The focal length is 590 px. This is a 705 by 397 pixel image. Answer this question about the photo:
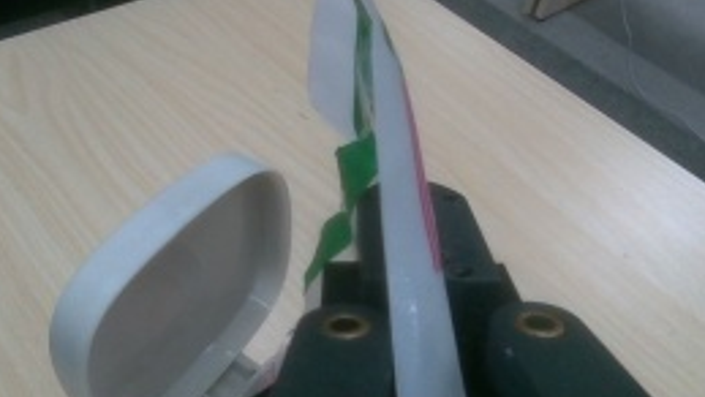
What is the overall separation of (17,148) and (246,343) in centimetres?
25.7

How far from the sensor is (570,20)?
1.798 m

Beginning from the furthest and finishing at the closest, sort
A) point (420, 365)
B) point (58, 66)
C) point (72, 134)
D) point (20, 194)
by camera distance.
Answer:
point (58, 66), point (72, 134), point (20, 194), point (420, 365)

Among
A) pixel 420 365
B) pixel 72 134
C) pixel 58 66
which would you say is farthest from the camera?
pixel 58 66

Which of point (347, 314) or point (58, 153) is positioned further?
point (58, 153)

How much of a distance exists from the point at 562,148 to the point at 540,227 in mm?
82

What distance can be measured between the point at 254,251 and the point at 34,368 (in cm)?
17.2

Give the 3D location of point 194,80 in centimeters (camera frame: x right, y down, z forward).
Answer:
(-11.4, -8.5, 42.5)

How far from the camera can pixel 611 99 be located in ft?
5.182

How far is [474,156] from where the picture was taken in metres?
0.415

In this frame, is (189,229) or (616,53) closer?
(189,229)

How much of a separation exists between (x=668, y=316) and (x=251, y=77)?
1.042 ft

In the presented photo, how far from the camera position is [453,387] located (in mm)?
71

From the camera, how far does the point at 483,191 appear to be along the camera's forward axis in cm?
39.5

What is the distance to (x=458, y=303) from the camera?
0.080 meters

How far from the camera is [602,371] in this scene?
62mm

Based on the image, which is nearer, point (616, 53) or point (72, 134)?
point (72, 134)

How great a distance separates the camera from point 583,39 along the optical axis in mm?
1744

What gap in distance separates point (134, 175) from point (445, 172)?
200 mm

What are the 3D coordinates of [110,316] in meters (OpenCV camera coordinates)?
(-0.050, 0.024, 0.122)

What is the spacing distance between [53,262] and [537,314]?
308 millimetres

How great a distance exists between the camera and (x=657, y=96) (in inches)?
63.54

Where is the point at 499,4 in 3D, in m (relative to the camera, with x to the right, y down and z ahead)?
(0.451, -0.597, 1.803)
